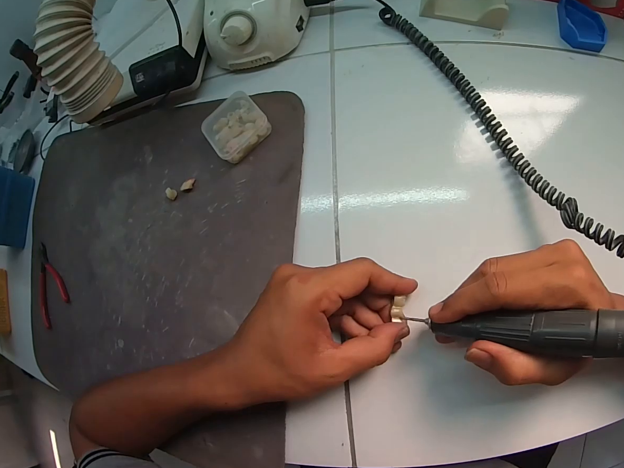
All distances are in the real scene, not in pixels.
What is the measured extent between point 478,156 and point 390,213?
0.294 ft

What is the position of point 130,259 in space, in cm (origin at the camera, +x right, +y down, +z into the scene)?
(-20.2, 2.7, 31.6)

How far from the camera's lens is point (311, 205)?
0.272m

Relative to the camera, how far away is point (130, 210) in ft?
1.068

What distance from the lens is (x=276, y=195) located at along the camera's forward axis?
27.9 centimetres

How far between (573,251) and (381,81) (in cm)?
22.0

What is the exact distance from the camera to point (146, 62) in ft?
0.901

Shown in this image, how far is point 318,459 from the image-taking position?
0.812ft

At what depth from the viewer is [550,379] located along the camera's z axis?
140 mm

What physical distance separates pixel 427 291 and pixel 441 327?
0.159 feet

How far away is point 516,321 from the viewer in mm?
151

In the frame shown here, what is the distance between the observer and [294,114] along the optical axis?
28.4 cm

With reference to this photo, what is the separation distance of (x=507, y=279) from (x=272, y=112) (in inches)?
9.67

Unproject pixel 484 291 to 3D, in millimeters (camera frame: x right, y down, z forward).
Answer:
(95, 33, 160)

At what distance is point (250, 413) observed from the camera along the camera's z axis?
258mm

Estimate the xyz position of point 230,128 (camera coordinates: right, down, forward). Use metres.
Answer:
(-0.081, -0.099, 0.292)
